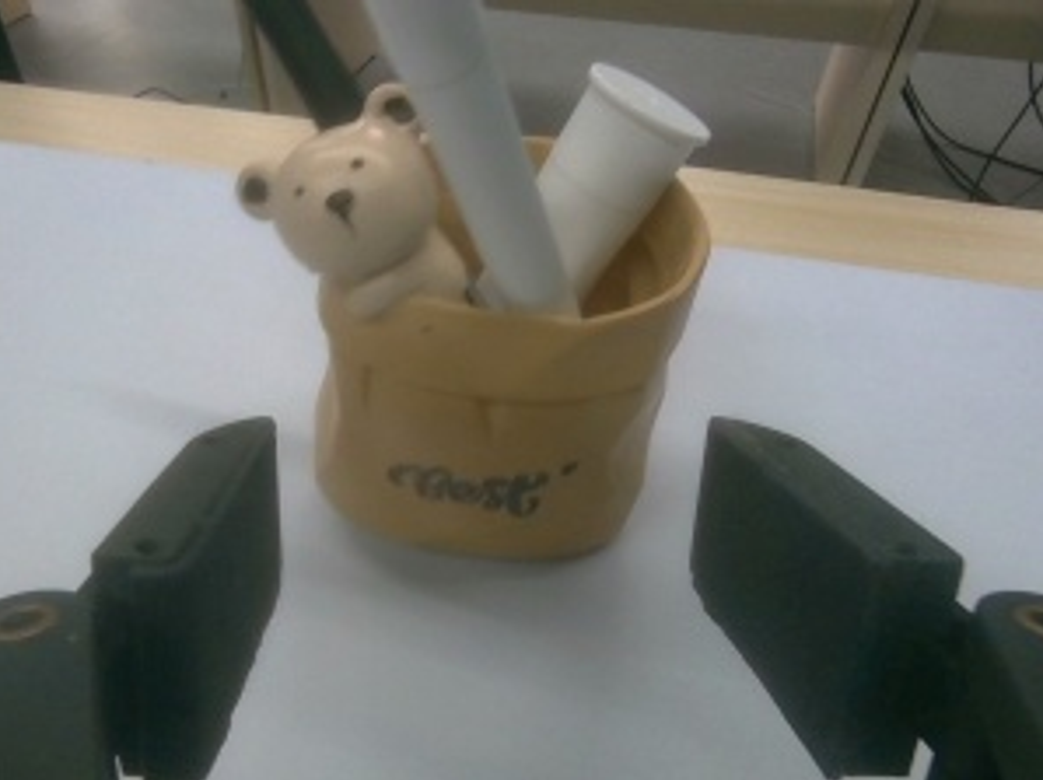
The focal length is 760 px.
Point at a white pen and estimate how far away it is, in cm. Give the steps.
Position in the image: (481, 138)
Endpoints: (442, 168), (521, 139)
Apparent size = √((521 - 442)² + (168 - 139)²) = 84 px
Real size ≈ 1.4 cm
Distance from the camera = focal length · real size / apparent size = 760 · 1.4 / 84 = 12.7 cm
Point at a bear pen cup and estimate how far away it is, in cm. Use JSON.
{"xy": [488, 410], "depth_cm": 14.7}
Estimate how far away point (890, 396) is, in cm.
22.5
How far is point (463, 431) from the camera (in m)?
0.152
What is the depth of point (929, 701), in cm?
7.0
